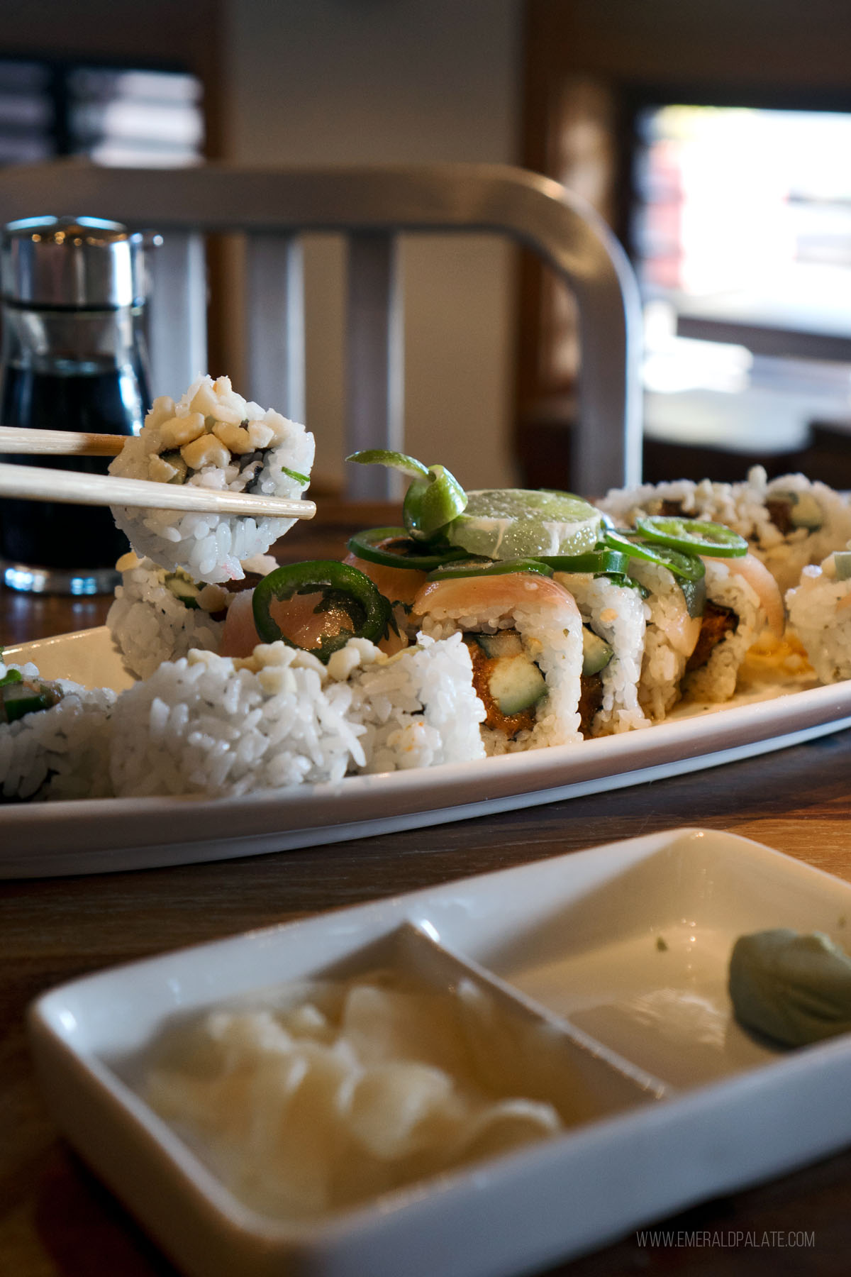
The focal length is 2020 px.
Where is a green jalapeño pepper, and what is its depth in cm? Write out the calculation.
Position in the image: (332, 594)
Edges: (254, 594), (391, 611)
Size in pixels = √((391 - 254)² + (611 - 594)²) = 138 px
Actual size ≈ 3.1 cm
Distance from the camera = focal length · actual size / size in pixels = 2020 · 3.1 / 138 = 45.4 cm
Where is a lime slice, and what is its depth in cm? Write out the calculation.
Position in the image: (525, 523)
Edges: (449, 525), (598, 523)
Size in pixels = √((598 - 449)² + (525 - 523)²) = 149 px
Actual size ≈ 3.5 cm
Distance from the camera = focal length · actual size / size in pixels = 2020 · 3.5 / 149 = 47.4 cm
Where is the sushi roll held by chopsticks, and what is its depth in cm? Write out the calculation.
Position in the image: (212, 464)
Edges: (161, 566), (253, 405)
Size in pixels = √((253 - 161)² + (566 - 405)²) = 185 px
Actual size ≈ 4.1 cm
Distance from the camera = focal length · actual size / size in pixels = 2020 · 4.1 / 185 = 44.8 cm
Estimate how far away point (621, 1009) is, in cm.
35.0
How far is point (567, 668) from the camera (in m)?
0.45
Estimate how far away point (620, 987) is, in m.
0.36
